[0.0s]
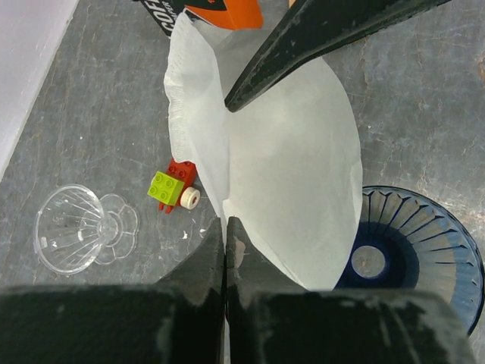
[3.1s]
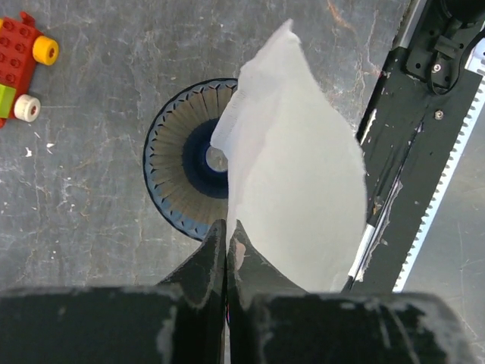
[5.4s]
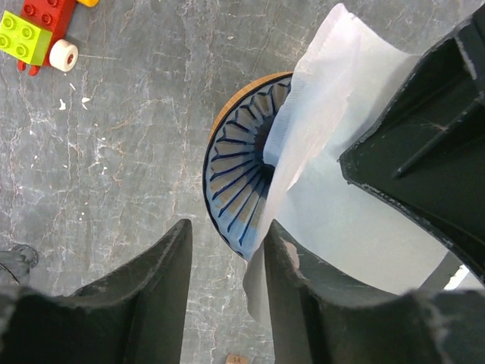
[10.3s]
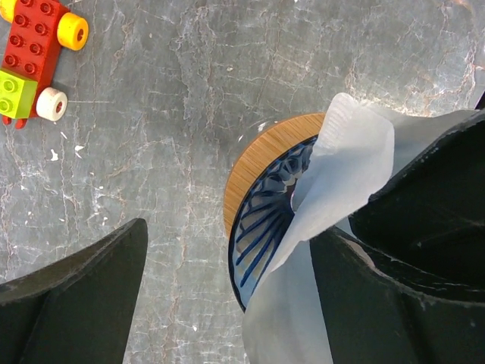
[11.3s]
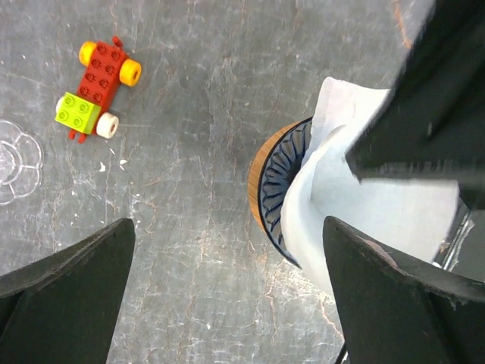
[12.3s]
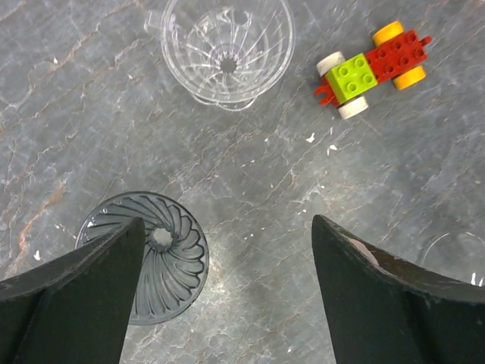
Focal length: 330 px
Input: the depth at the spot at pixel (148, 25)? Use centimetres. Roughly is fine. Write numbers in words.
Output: thirty-three centimetres
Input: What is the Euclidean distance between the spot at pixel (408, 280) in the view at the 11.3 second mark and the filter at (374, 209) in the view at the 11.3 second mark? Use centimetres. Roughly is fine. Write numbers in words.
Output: nine centimetres
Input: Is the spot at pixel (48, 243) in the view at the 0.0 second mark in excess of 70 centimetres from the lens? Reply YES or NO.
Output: NO
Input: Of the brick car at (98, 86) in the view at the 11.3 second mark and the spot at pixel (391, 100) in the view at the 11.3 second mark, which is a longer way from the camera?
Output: the brick car at (98, 86) in the view at the 11.3 second mark
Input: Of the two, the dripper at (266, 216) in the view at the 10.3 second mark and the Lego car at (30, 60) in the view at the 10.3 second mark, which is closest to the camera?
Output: the dripper
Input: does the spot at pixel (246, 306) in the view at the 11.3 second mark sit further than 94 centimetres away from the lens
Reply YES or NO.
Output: NO
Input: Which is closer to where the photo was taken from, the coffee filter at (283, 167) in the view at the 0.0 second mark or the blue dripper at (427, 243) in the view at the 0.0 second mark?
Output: the coffee filter
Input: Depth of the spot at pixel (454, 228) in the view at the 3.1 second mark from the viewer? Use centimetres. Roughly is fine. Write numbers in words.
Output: forty-three centimetres
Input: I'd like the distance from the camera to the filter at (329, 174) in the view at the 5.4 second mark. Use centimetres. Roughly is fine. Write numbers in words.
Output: fifteen centimetres
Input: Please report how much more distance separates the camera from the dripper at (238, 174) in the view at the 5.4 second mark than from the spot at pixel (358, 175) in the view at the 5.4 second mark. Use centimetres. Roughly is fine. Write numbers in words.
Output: three centimetres
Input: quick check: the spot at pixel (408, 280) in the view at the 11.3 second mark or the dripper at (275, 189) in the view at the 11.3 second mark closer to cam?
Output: the spot at pixel (408, 280) in the view at the 11.3 second mark
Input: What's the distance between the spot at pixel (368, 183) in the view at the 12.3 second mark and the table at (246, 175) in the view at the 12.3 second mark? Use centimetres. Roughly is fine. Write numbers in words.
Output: thirteen centimetres
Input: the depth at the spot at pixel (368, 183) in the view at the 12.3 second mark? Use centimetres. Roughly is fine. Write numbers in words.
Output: thirty-five centimetres
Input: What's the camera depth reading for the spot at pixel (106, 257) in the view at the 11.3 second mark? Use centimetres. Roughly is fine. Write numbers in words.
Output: eleven centimetres
